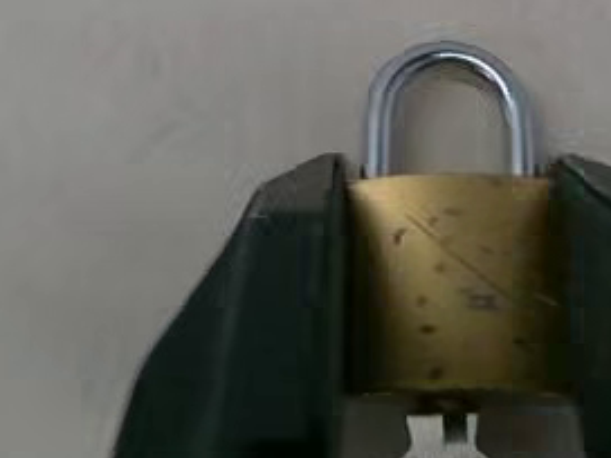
[INFO] distance camera to the point at [57, 454]: 97 millimetres
[INFO] distance camera to the point at [302, 117]: 104 millimetres
[INFO] distance camera to the point at [46, 351]: 100 millimetres
